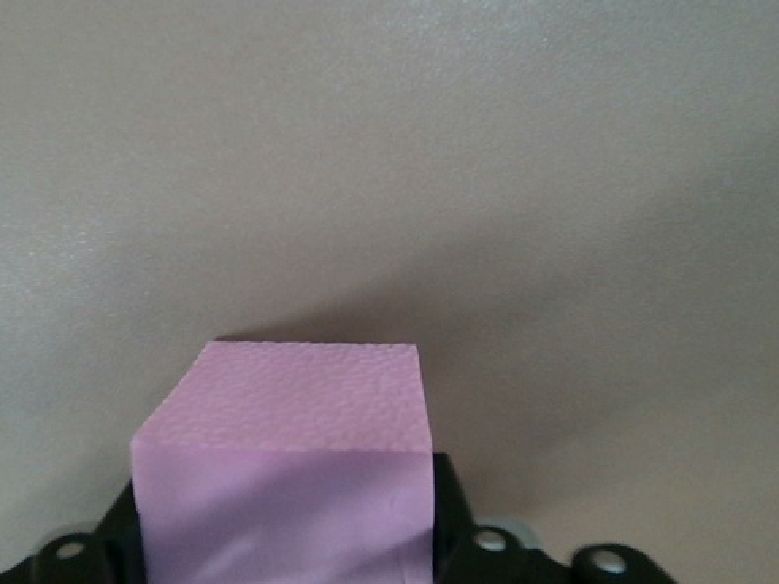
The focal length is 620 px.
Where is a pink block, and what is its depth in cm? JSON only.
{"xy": [283, 473], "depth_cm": 11.9}
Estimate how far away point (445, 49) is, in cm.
15.6
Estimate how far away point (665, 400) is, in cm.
16.9
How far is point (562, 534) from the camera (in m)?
0.178
